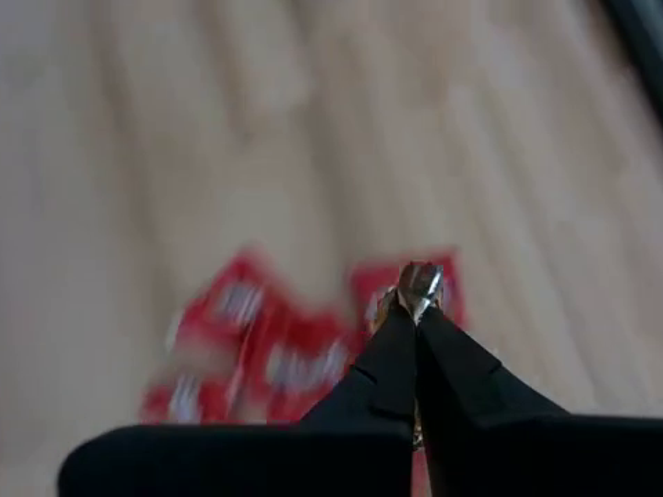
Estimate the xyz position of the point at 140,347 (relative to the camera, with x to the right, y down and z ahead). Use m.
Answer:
(-0.125, 0.065, 0.301)

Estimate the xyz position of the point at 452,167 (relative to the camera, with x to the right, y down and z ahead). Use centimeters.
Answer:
(9.0, -6.0, 32.9)

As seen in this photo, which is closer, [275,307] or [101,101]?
[275,307]

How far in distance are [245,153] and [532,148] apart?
0.705ft

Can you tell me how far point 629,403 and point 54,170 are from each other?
1.413 ft

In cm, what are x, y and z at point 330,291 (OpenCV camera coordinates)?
(0.0, 3.0, 30.9)

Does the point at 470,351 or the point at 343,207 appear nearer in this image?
the point at 470,351

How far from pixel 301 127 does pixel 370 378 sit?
29.0 centimetres

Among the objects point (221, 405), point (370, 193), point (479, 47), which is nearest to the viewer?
point (221, 405)

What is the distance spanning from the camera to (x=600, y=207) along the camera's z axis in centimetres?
32.2

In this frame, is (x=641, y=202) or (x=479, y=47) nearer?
(x=641, y=202)

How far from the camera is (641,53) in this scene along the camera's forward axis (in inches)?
13.26

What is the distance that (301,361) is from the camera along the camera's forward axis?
0.27 meters

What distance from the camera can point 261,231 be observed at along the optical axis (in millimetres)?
319

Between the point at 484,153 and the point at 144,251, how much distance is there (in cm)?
25.4

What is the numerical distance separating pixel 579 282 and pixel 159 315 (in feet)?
0.96

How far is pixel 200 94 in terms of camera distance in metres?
0.34

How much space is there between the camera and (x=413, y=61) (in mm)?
349

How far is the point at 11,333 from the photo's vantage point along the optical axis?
0.997 ft

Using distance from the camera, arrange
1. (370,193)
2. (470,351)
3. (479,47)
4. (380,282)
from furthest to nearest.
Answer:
(479,47) → (370,193) → (380,282) → (470,351)

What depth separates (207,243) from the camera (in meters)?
0.32

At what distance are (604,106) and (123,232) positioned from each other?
1.222 feet

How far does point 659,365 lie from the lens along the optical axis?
0.30 m
